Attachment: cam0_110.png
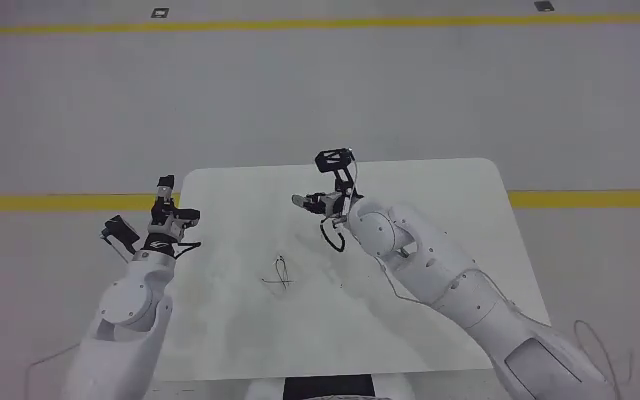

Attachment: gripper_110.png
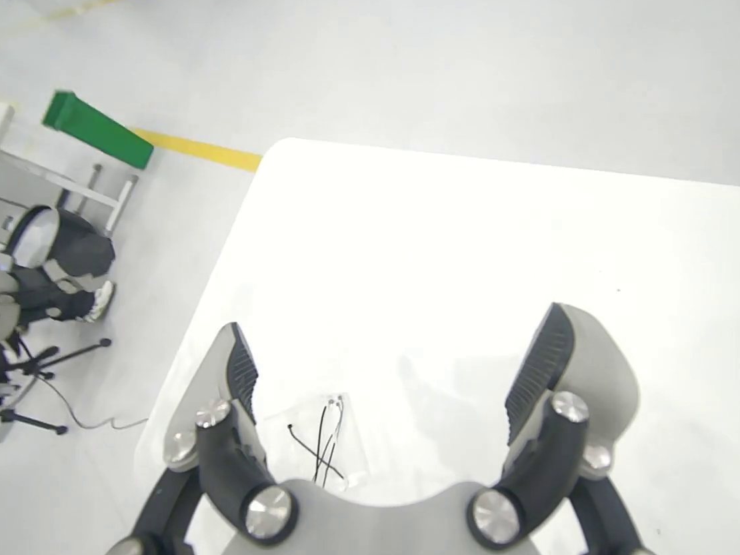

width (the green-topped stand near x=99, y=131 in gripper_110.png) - 0.21 m
